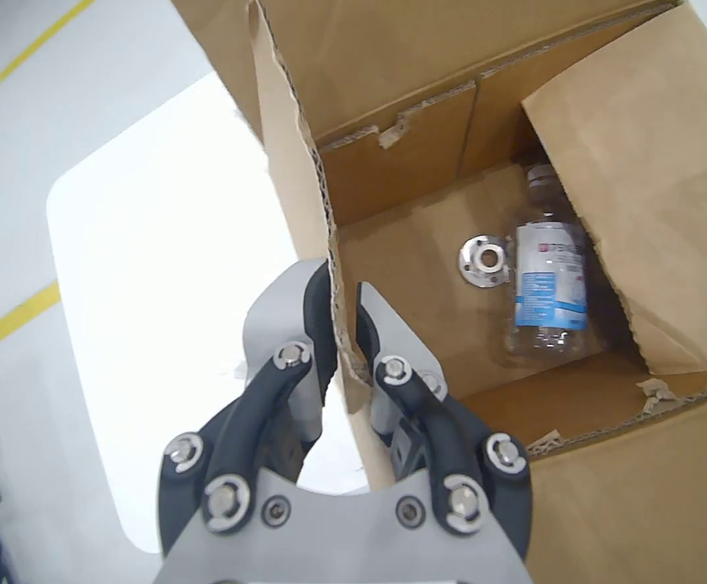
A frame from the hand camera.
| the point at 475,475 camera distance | 7 cm |
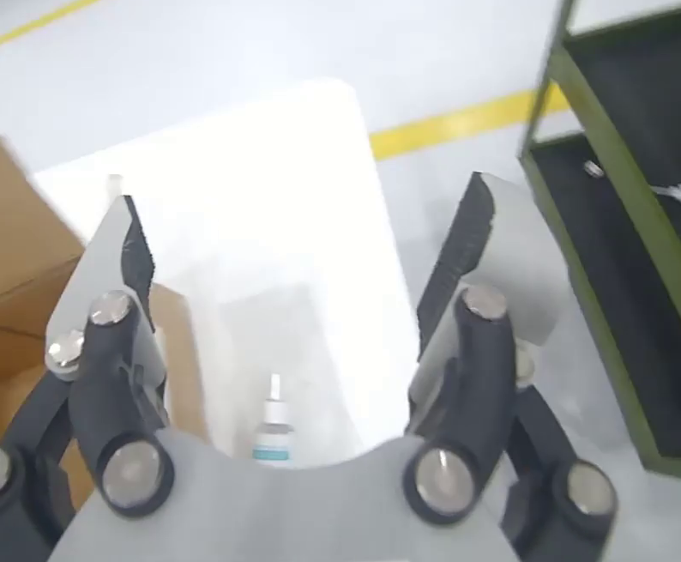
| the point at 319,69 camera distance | 133 cm |
